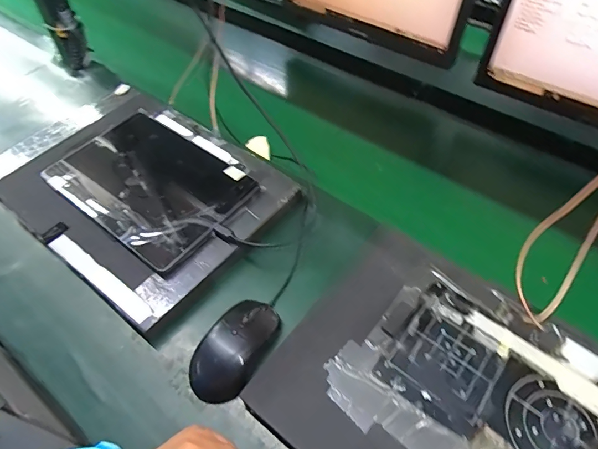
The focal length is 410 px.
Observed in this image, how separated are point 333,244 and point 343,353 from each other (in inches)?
6.15

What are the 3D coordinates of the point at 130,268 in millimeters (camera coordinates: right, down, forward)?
(-187, 49, 457)

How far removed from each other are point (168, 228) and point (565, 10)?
0.575m

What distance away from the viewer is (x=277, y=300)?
0.468m

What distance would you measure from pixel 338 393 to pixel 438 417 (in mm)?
93

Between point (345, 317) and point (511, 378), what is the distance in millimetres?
168

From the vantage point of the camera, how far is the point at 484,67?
2.048 ft

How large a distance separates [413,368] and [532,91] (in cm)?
47.6

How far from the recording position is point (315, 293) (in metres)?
0.482

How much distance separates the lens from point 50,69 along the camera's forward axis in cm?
73.4

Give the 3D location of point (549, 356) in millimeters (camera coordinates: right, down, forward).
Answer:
(246, 129, 391)

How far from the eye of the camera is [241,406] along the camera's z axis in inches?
15.96

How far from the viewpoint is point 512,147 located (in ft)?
2.264

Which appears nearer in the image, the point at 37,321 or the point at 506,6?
the point at 37,321

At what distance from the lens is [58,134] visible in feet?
1.971

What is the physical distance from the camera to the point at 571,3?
0.508 m

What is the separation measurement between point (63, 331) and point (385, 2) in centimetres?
66.5

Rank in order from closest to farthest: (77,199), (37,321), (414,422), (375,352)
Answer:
(414,422) < (375,352) < (37,321) < (77,199)

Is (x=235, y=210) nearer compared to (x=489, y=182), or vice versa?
(x=235, y=210)

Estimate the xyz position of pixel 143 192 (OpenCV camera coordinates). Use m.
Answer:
(-0.196, -0.040, 0.518)

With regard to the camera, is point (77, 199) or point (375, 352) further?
point (77, 199)

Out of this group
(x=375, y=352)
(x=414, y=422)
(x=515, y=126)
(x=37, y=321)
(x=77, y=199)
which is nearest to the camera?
(x=414, y=422)

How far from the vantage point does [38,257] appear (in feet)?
1.662
